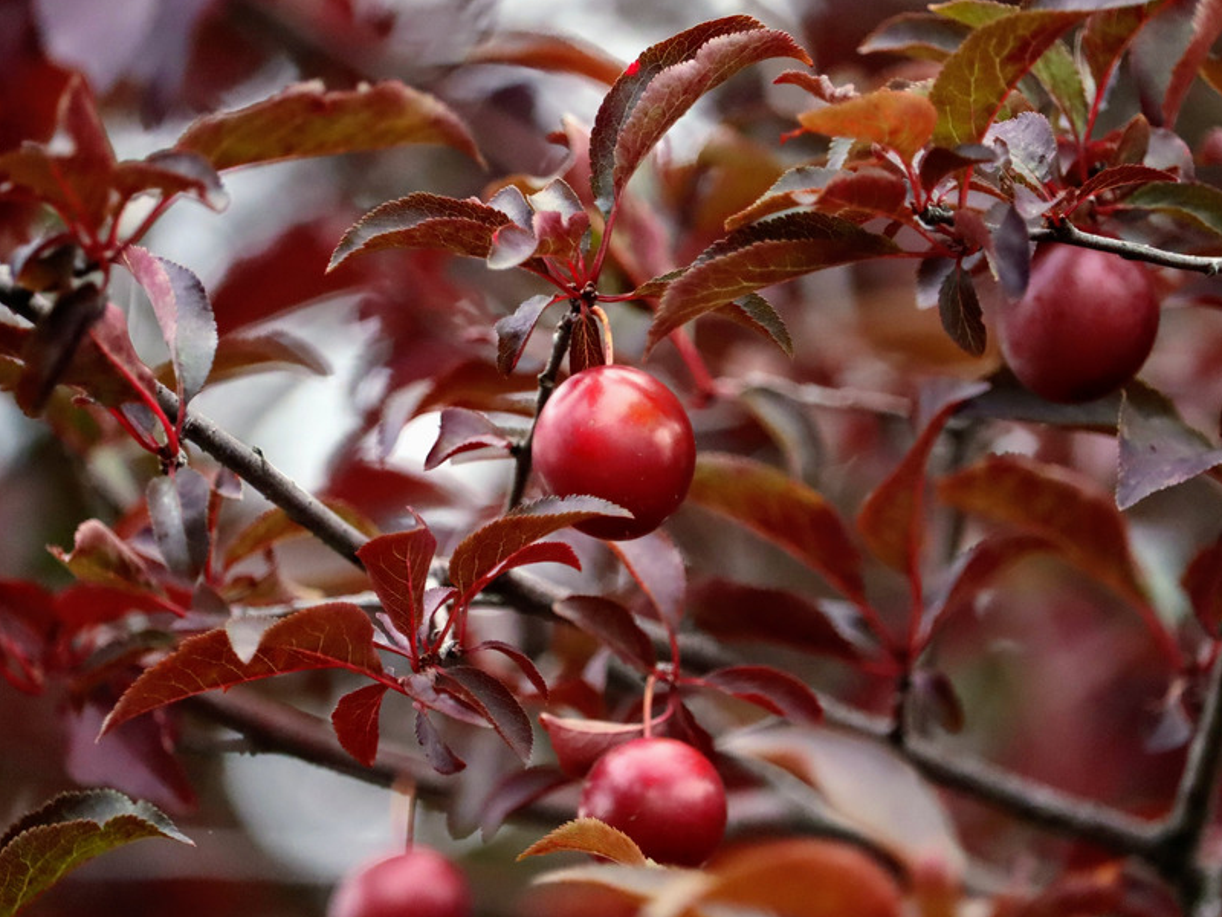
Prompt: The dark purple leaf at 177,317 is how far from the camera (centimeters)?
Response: 31.5 centimeters.

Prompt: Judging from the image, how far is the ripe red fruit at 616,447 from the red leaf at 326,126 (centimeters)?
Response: 7.8 centimeters.

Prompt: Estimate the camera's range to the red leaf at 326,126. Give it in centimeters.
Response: 32.6 centimeters.

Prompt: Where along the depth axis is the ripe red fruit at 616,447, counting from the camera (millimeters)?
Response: 306 millimeters.

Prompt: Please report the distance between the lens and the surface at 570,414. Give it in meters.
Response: 0.309 meters.

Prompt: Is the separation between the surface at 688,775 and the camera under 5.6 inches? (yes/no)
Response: No.

